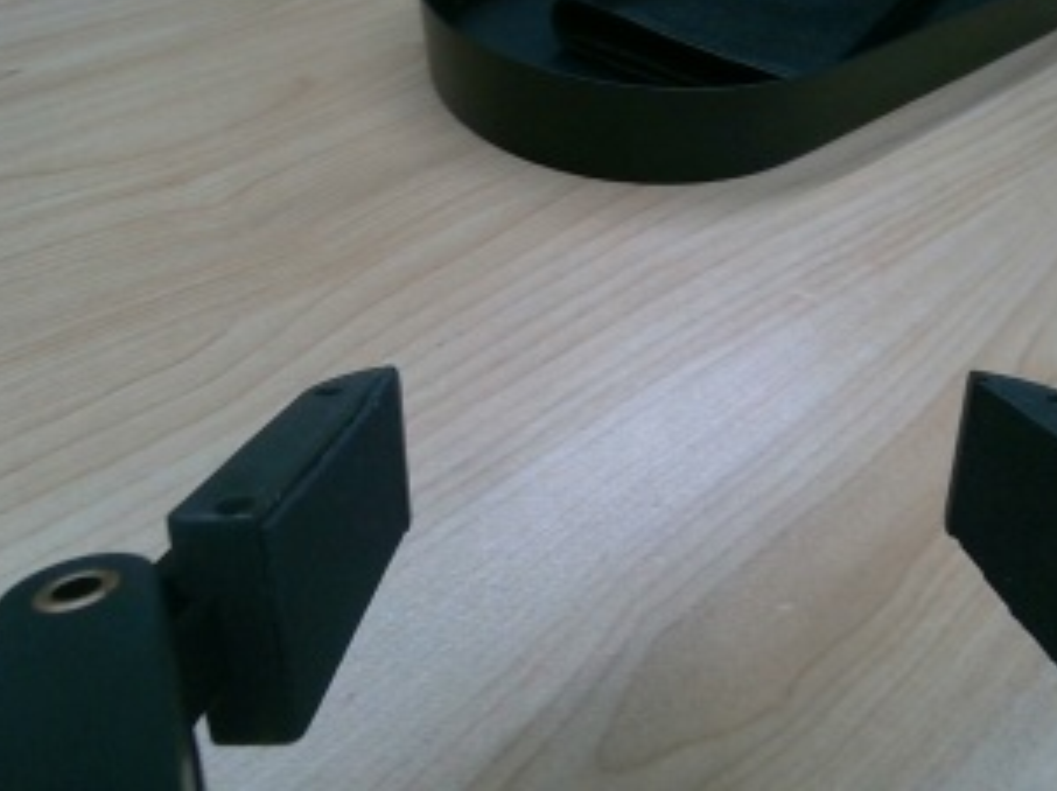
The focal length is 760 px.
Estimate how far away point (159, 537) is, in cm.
14.7
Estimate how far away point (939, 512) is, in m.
0.16
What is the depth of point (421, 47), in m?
0.27
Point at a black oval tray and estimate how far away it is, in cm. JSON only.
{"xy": [593, 124], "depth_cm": 21.1}
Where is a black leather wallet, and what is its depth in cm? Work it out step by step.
Location: (684, 15)
Opposite edges: (554, 19), (897, 19)
Apparent span = 897 - 554 = 343 px
Physical span ≈ 11.7 cm
Depth = focal length * physical span / apparent span = 760 * 11.7 / 343 = 25.9 cm
